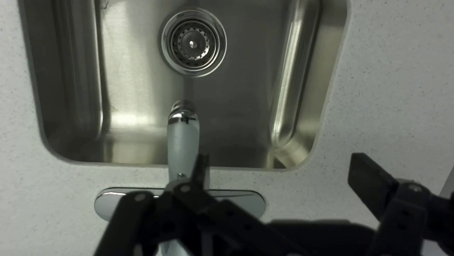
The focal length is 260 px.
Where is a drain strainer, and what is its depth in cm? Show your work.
Pixel: (193, 38)
Endpoints: (160, 42), (226, 42)
Size in the image = 226 - 160 = 66 px
True size: about 11.7 cm
Distance from the camera = focal length * true size / size in the image = 260 * 11.7 / 66 = 46.1 cm
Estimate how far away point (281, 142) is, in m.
0.51
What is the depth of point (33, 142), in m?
0.34
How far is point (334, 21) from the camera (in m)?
0.37
